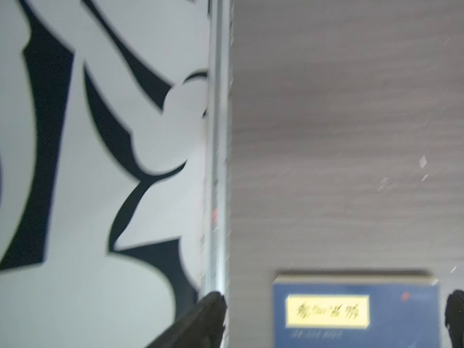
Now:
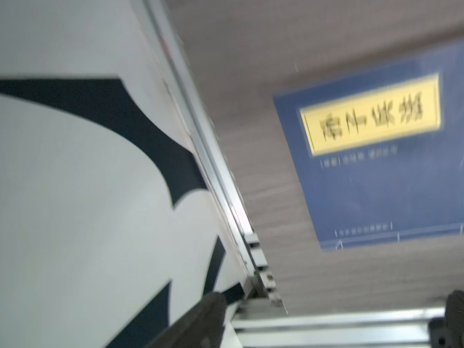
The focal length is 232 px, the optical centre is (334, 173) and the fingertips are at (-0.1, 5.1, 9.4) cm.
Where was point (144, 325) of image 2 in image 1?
out of view
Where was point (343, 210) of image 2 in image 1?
out of view
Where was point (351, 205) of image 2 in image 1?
out of view
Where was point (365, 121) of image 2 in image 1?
[324, 312]
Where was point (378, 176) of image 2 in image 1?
out of view
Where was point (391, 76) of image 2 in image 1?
[342, 289]
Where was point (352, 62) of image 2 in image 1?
[323, 271]
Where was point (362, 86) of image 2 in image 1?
[326, 290]
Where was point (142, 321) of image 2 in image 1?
out of view
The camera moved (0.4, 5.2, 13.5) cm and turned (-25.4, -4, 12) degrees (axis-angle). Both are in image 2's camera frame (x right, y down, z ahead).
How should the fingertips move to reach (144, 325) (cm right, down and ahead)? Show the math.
Same point in image 1: out of view, so can't triangulate
Depth by eye ≈ 18.3 cm
Right of the camera ≈ -15.1 cm
Down from the camera ≈ 11.3 cm
From the fingertips = (right, down, depth) - fingertips = (-15.1, 11.3, 18.3) - (-0.1, 5.1, 9.4) = (-15.0, 6.2, 8.9) cm
Would the fingertips close on that exact spot? no
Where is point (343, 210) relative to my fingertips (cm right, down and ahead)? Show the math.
Same point in image 1: out of view, so can't triangulate
Depth by eye ≈ 18.7 cm
Right of the camera ≈ 0.7 cm
Down from the camera ≈ 2.8 cm
From the fingertips = (right, down, depth) - fingertips = (0.7, 2.8, 18.7) - (-0.1, 5.1, 9.4) = (0.8, -2.3, 9.3) cm
Would the fingertips close on that exact spot? no
